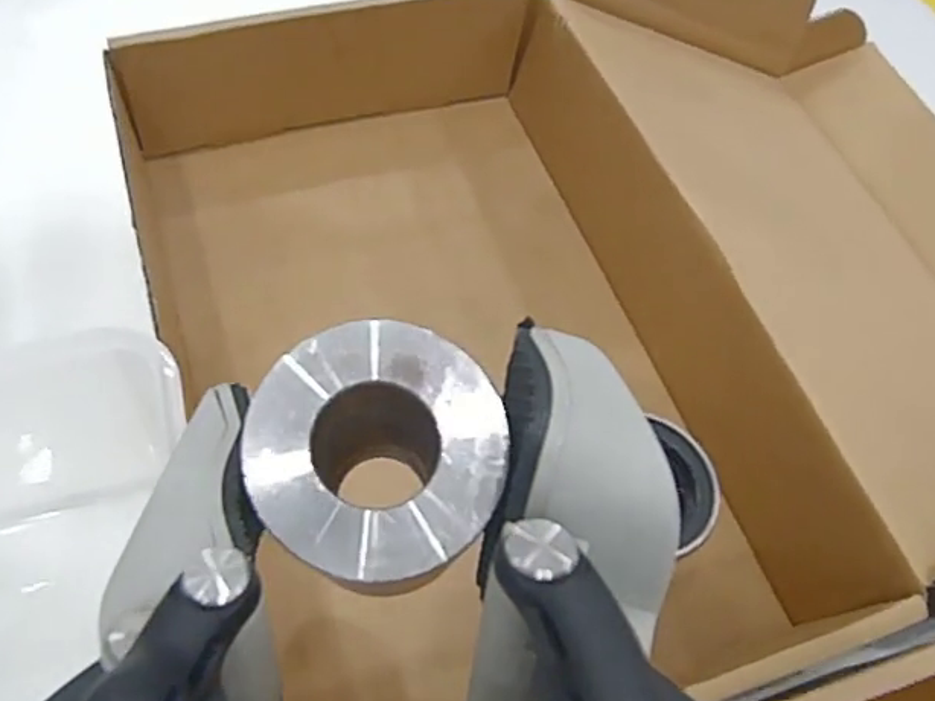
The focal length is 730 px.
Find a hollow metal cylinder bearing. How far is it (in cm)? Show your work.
Position in the image: (372, 387)
Edges: (307, 564), (441, 337)
Apparent span = √((441 - 307)² + (564 - 337)²) = 264 px
True span ≈ 3.9 cm
Distance = focal length · true span / apparent span = 730 · 3.9 / 264 = 10.8 cm
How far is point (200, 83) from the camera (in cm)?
34.5
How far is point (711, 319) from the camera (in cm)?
29.2
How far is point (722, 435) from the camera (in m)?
0.298
